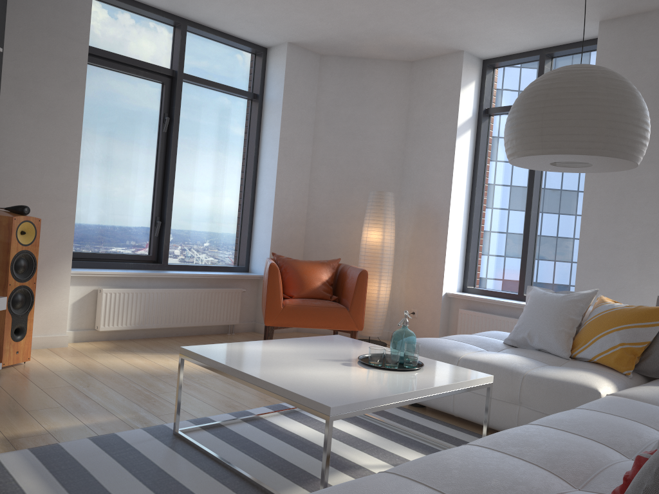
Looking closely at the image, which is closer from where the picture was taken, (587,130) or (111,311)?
(587,130)

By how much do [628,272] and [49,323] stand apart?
452 centimetres

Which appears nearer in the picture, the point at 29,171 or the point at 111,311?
the point at 29,171

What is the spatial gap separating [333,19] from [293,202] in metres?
1.86

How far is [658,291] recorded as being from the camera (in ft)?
14.0

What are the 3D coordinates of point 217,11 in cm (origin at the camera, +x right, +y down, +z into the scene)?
(-101, -213, 516)

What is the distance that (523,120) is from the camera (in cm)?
243

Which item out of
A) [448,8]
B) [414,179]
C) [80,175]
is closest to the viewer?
[448,8]

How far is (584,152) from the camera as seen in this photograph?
2.29 meters

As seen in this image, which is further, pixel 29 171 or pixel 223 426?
pixel 29 171

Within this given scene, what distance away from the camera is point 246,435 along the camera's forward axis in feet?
9.44

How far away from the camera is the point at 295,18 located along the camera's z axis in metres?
5.17

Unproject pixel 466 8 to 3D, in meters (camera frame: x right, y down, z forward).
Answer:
(1.11, -1.94, 4.65)

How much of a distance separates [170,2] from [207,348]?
3577mm

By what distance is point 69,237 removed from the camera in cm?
450

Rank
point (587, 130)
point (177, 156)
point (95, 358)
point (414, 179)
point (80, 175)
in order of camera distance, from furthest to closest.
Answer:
1. point (414, 179)
2. point (177, 156)
3. point (80, 175)
4. point (95, 358)
5. point (587, 130)

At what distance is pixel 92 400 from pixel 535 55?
4.80 metres

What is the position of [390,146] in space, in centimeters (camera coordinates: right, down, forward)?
(65, -107, 612)

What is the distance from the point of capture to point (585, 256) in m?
4.66

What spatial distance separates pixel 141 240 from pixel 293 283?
152 cm

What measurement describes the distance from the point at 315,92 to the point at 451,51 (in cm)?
147

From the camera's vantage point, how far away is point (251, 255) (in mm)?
6088

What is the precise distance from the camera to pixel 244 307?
5872 mm
